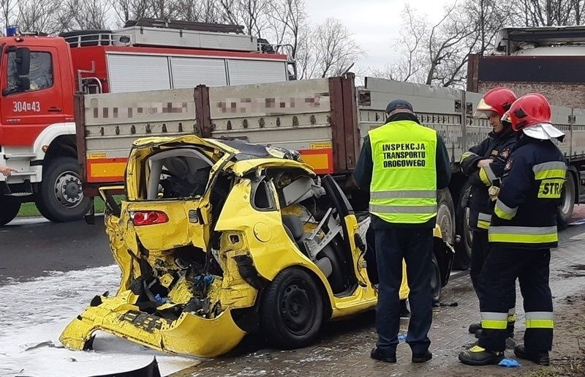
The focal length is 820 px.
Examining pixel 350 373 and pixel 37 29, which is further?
pixel 37 29

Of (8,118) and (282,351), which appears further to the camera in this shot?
(8,118)

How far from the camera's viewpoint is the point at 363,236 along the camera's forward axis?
7.11 metres

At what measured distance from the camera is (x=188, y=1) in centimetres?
4094

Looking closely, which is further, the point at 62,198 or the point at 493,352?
the point at 62,198

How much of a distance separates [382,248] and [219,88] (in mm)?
2945

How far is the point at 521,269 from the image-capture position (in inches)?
219

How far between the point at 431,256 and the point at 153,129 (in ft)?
12.3

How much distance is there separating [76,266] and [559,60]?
9.48 metres

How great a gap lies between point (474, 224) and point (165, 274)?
241 cm

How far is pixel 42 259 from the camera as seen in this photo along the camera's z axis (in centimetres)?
1048

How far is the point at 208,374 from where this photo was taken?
219 inches

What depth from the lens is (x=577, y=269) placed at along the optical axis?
956cm

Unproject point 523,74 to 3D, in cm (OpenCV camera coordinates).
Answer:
(418, -207, 1494)

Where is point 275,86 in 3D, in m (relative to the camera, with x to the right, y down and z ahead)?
(-0.16, -0.95, 7.62)

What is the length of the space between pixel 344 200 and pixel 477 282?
1.37 meters

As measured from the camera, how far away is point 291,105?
7621 millimetres

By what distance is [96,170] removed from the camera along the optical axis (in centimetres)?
891

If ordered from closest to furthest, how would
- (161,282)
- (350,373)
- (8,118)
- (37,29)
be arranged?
(350,373), (161,282), (8,118), (37,29)

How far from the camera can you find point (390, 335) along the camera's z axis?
223 inches

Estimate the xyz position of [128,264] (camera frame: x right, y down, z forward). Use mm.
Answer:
(-1341, 621, 6730)

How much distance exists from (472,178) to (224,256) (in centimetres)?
189

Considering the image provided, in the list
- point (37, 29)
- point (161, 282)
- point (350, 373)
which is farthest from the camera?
point (37, 29)
